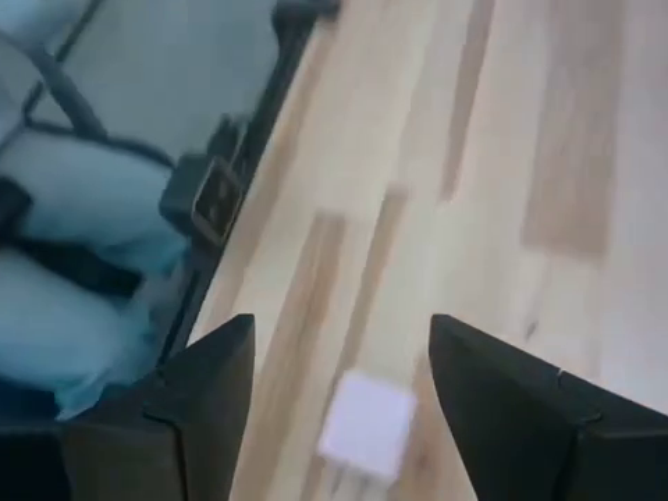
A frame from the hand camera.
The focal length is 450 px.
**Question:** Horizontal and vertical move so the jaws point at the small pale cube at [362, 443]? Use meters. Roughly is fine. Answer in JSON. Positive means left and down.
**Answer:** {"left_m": -0.02, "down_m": 0.11}

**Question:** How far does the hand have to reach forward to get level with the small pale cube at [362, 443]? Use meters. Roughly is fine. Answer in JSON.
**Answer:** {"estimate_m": 0.08}

